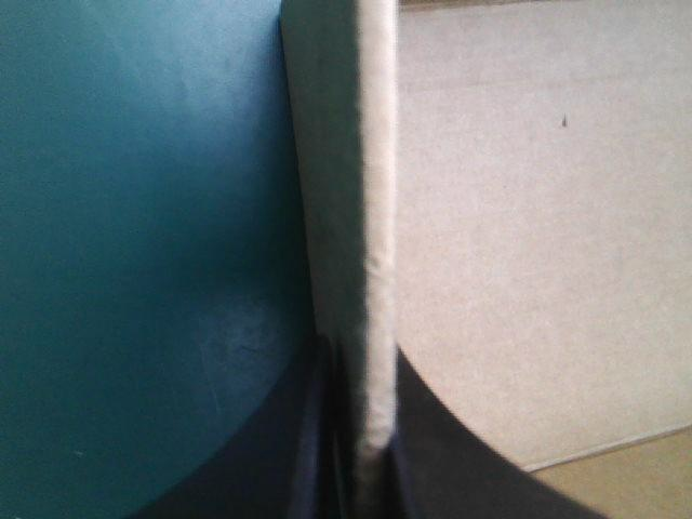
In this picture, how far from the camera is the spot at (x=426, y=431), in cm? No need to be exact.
8 centimetres.
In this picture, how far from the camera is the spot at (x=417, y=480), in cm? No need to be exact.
6 centimetres.
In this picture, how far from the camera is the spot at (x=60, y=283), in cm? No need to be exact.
15 centimetres.
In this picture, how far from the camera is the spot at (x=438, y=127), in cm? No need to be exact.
16 centimetres.
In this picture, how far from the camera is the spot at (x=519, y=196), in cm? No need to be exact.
18 centimetres.
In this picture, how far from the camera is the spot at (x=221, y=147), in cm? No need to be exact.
15 centimetres.
